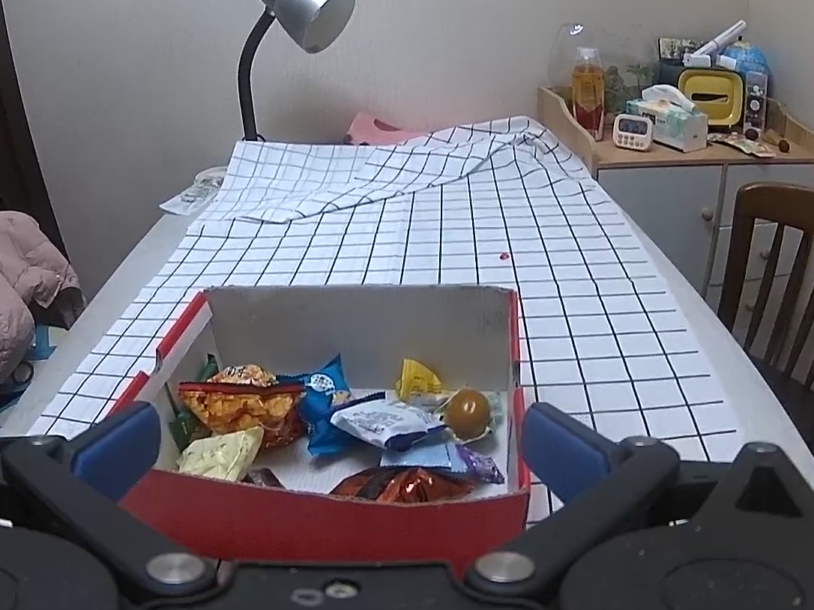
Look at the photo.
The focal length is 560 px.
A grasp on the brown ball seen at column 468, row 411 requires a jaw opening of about 4 cm.
